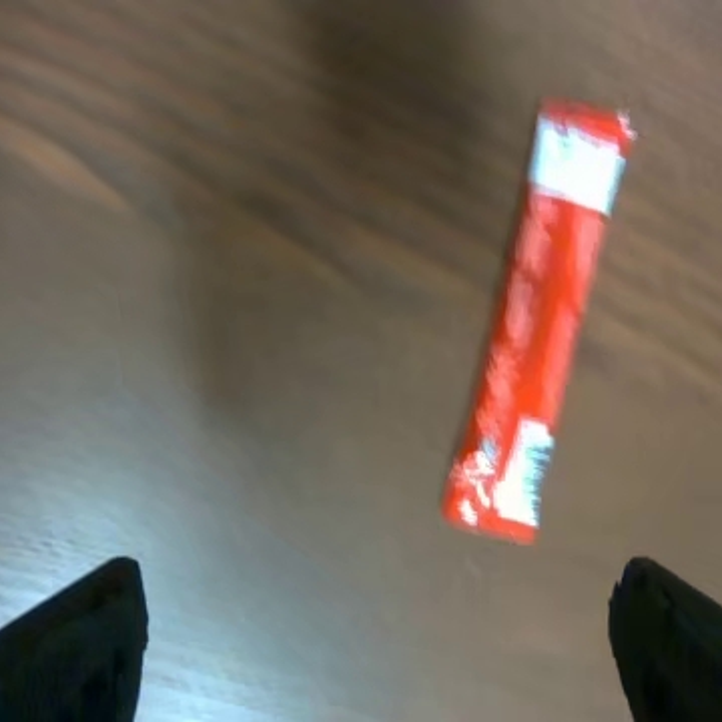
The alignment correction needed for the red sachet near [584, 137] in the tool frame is 3.1 inches to the right and 1.6 inches up.
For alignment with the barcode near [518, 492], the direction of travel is right.
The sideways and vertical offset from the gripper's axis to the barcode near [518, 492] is 2.1 inches to the right and 3.0 inches down.
